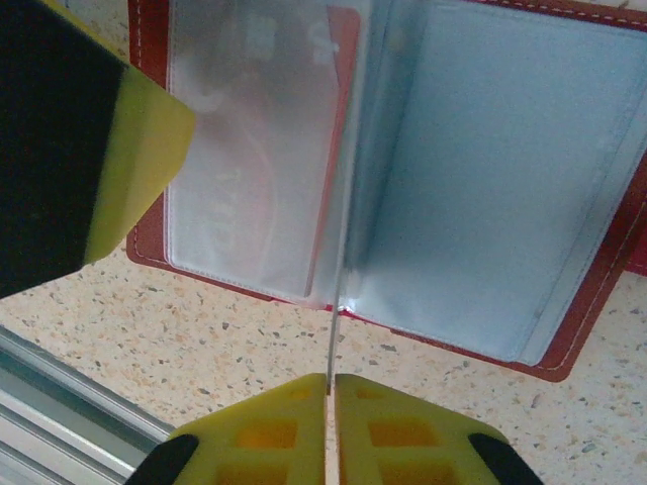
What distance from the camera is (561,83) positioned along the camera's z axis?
9.7 centimetres

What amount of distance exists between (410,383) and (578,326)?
2.36 inches

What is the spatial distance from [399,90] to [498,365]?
0.09m

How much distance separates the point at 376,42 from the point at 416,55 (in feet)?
0.04

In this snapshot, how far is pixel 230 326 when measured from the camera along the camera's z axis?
0.16 meters

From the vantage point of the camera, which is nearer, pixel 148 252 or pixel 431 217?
pixel 431 217

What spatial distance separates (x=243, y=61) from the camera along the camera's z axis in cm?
11.2

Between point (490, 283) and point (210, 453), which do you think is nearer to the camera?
point (210, 453)

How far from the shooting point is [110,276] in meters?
0.16

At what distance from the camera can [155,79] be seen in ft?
0.40

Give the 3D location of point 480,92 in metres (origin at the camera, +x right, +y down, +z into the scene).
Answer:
(0.040, -0.040, 0.101)

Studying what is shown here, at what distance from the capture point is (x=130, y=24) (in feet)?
0.39

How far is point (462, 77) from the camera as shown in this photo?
101mm

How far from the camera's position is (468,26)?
9.7 centimetres

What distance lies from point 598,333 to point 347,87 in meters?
0.11

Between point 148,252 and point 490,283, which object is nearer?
point 490,283

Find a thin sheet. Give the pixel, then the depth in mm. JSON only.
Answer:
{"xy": [341, 202], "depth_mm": 119}

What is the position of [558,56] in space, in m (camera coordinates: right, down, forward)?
(0.057, -0.046, 0.095)
